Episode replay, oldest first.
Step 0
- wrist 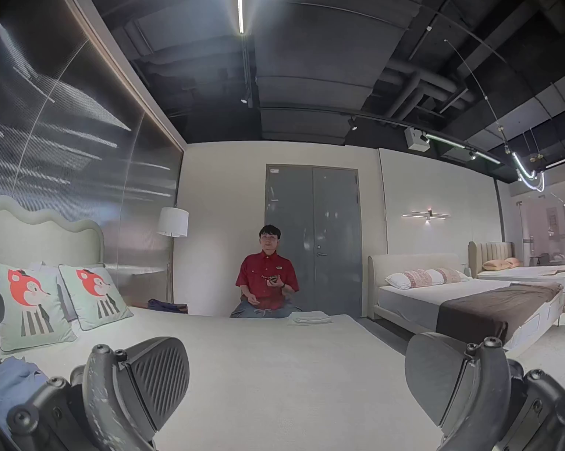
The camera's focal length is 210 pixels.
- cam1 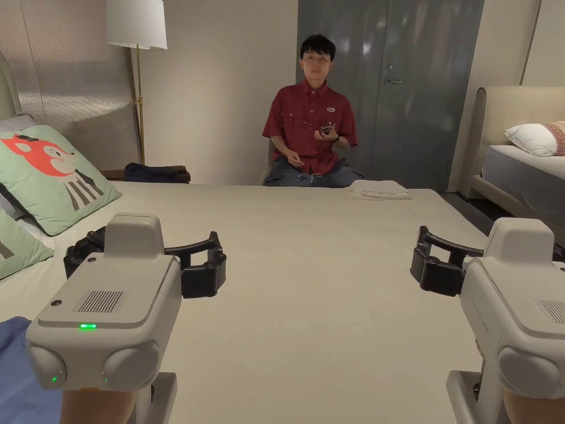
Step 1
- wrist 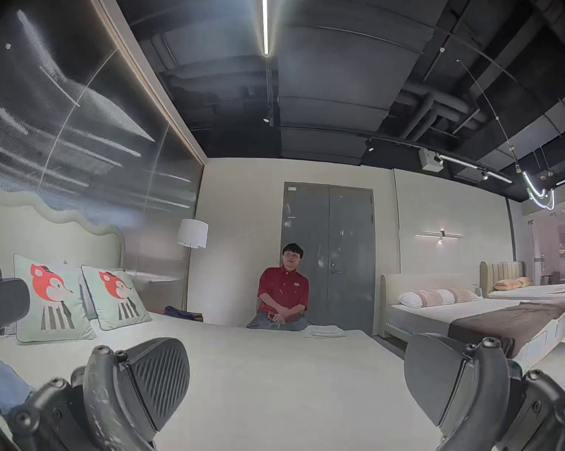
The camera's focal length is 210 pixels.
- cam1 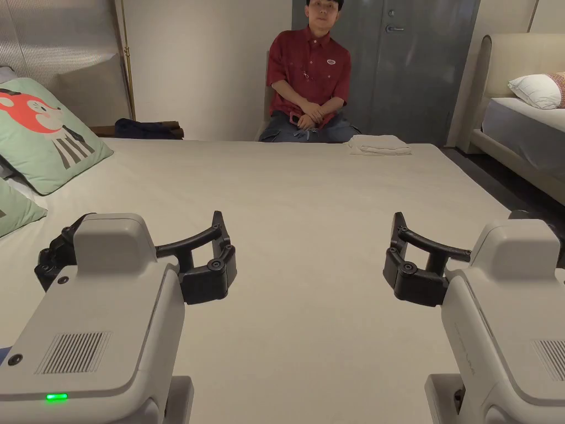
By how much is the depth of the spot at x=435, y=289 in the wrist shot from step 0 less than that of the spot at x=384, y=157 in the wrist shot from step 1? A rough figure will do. 1.4 m.
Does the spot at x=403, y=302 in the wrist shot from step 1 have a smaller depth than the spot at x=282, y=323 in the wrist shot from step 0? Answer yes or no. No.
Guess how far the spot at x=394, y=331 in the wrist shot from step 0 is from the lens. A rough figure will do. 2.1 m.
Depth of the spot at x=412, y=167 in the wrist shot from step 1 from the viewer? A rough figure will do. 3.3 m.
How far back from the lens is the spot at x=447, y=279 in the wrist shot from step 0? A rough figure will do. 2.3 m.
